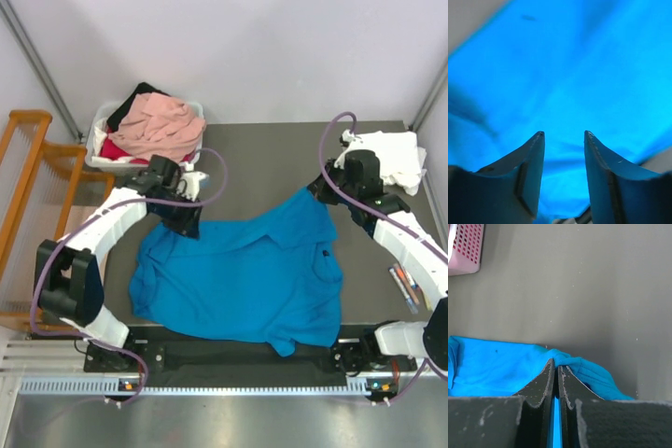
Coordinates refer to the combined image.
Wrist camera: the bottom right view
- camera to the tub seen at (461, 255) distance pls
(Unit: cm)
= 39.2
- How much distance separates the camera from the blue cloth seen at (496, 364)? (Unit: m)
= 0.412
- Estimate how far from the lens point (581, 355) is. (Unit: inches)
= 13.1
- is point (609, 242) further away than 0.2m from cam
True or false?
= true
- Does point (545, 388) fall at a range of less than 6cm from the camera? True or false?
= false
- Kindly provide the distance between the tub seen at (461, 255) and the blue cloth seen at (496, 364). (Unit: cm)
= 24.8
